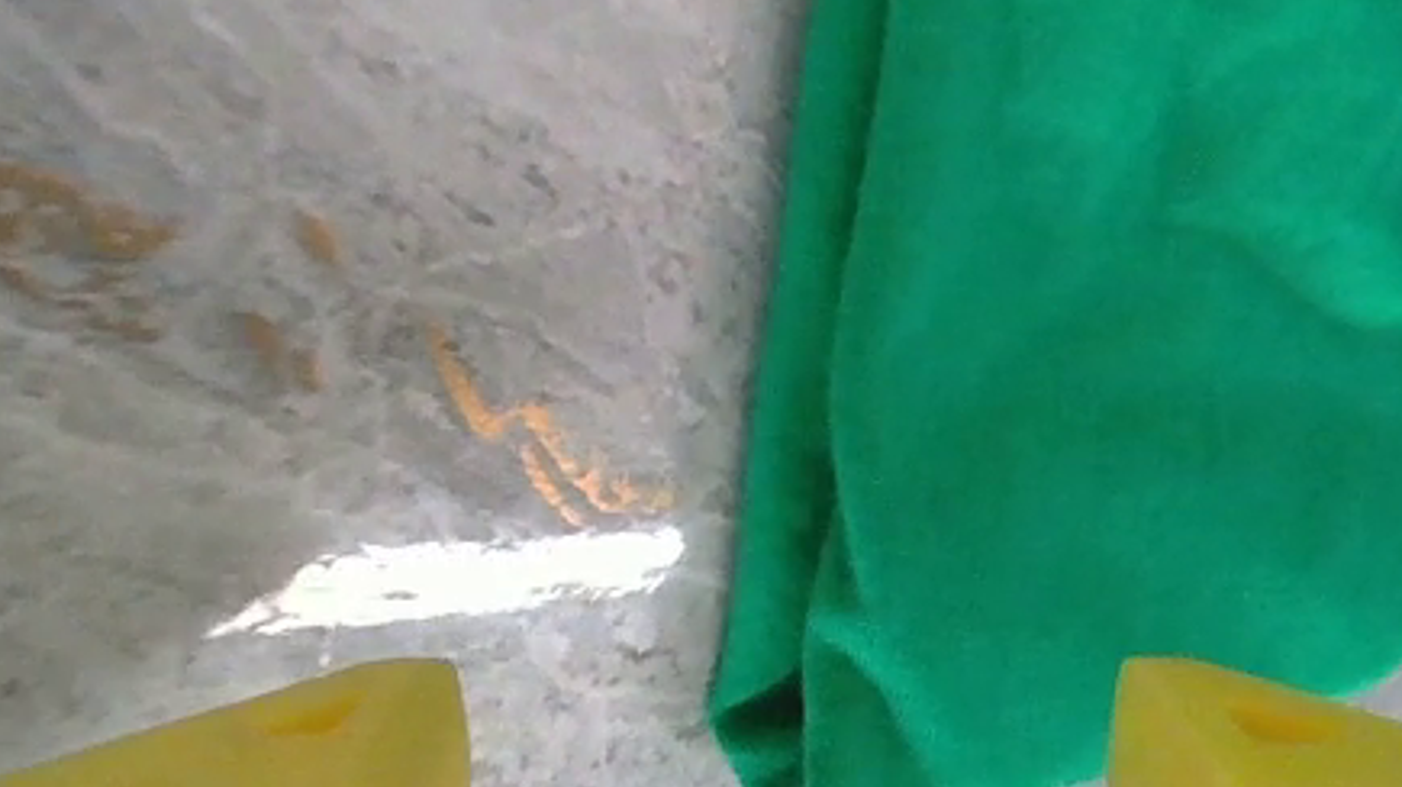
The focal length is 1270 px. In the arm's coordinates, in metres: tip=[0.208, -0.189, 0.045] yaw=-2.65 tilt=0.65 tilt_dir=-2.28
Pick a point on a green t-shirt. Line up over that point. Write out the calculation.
Green t-shirt: at (1271, 59)
Spot straight below the gripper: (578, 557)
Error right in the image ≈ 0.084 m
Error up in the image ≈ 0.043 m
Image right, in the arm's axes = (cos(yaw), sin(yaw)) = (cos(-2.65), sin(-2.65)) = (-0.882, -0.472)
Image up, in the arm's axes = (-sin(yaw), cos(yaw)) = (0.472, -0.882)
Move = error right × image right + error up × image up = 0.084 × (-0.882, -0.472) + 0.043 × (0.472, -0.882) = (-0.054, -0.078) m
Goal = tip + move = (0.208, -0.189) + (-0.054, -0.078) = (0.154, -0.267) m
Length of the move = √((-0.054)² + (-0.078)²) = 0.095 m
Already lined up (within 0.02 m)? 0.095 ≥ 0.02, so no
